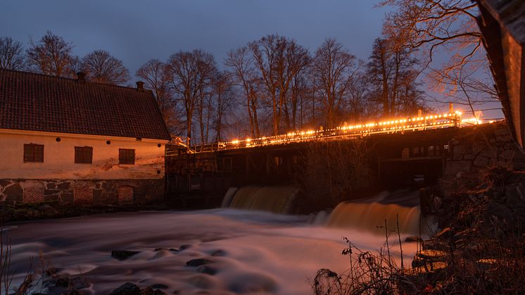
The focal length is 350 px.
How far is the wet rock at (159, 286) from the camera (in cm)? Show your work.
Edges: (152, 285), (168, 286)
Real span ≈ 36.4 cm
Apparent span = sqrt((168 - 152)^2 + (286 - 285)^2) = 16 px
Depth = focal length * real span / apparent span = 350 * 36.4 / 16 = 796.2 cm
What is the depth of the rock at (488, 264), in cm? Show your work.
Edges: (476, 262), (497, 262)
Real span ≈ 31.0 cm
Apparent span = 497 - 476 = 21 px
Depth = focal length * real span / apparent span = 350 * 31.0 / 21 = 516.7 cm
